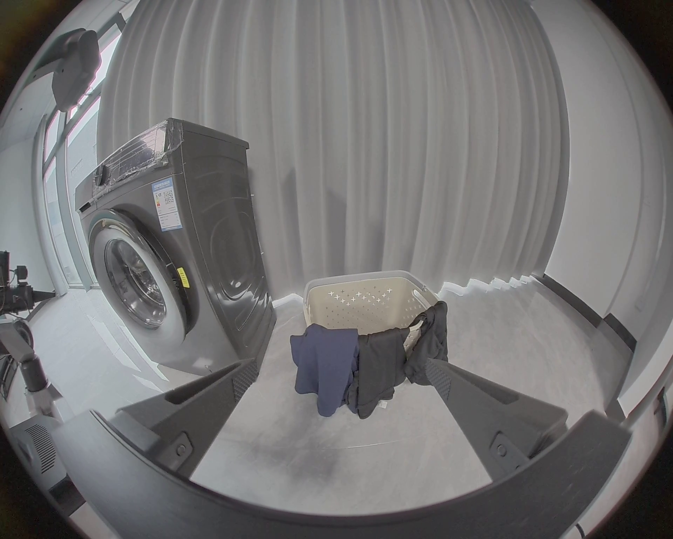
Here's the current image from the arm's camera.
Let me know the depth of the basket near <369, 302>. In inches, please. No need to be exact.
27 inches
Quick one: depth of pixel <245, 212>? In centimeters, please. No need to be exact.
61 centimeters
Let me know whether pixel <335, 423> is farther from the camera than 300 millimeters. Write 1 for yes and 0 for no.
1
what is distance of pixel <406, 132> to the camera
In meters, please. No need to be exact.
0.69 meters
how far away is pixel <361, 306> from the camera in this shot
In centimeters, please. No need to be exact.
69 centimeters
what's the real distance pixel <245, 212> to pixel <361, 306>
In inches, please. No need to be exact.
22 inches
